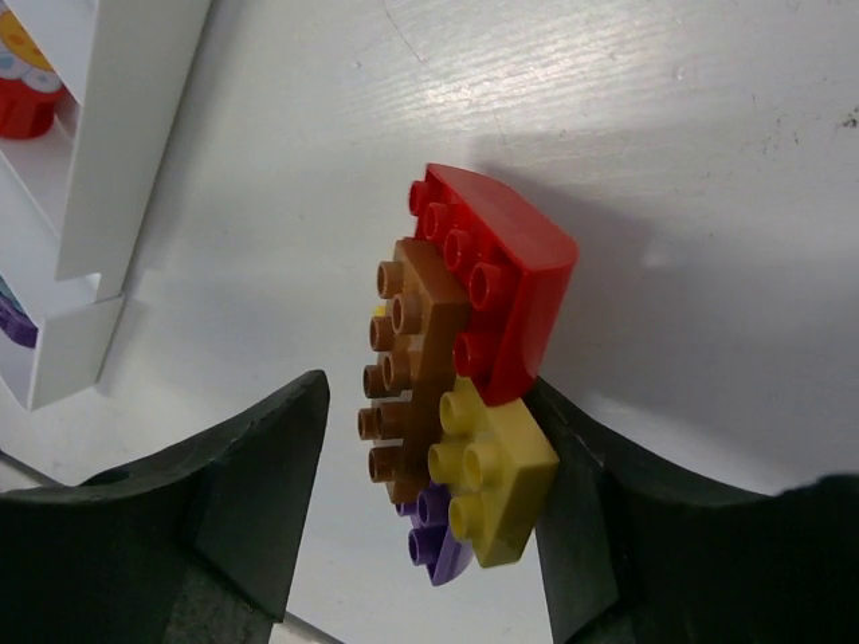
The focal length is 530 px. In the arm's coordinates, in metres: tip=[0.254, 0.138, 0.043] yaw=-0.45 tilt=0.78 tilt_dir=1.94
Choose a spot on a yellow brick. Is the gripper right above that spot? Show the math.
Yellow brick: at (493, 456)
Going straight down, the gripper lands at: (421, 384)
Gap right in the image ≈ 0.040 m
Gap up in the image ≈ 0.009 m, ignoring height (the point only appears below the landing spot because of the viewpoint)
Image right, in the arm's axes = (cos(yaw), sin(yaw)) = (cos(-0.45), sin(-0.45)) = (0.900, -0.435)
Image up, in the arm's axes = (-sin(yaw), cos(yaw)) = (0.435, 0.900)
Move = gap right × image right + gap up × image up = 0.040 × (0.900, -0.435) + 0.009 × (0.435, 0.900) = (0.040, -0.009) m
New position = tip + move = (0.254, 0.138) + (0.040, -0.009) = (0.294, 0.129) m
Length of the move = √(0.040² + (-0.009)²) = 0.041 m
Lined up (within 0.02 m)? 0.041 ≥ 0.02, so no
